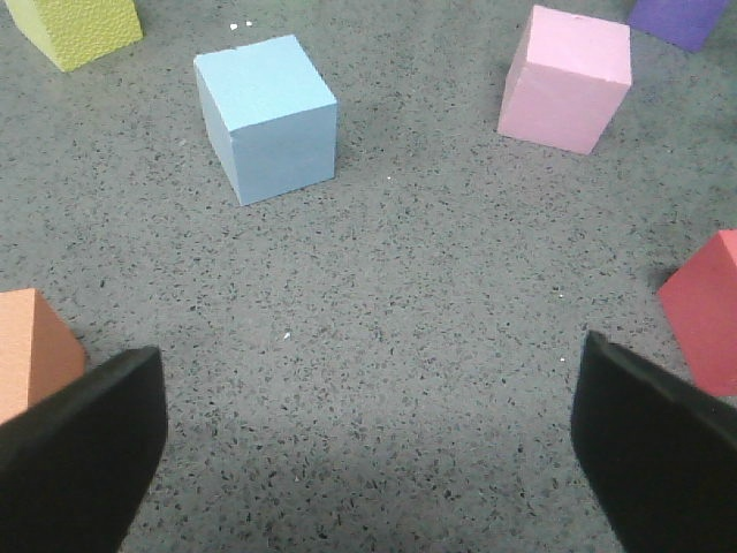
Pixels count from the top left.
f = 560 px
Compare the depth of the surface at x=173, y=29 and the surface at x=496, y=444. Which is farther? The surface at x=173, y=29
For this image, is the camera closer to the surface at x=182, y=410 or not, when compared with the surface at x=465, y=219? Yes
Estimate depth: the surface at x=253, y=283. Roughly is fine. 12 inches
camera to the surface at x=479, y=274 distance pls
Roughly is fine. 12 inches
Camera-to-surface at x=699, y=324 range? Roughly is fine. 11 inches
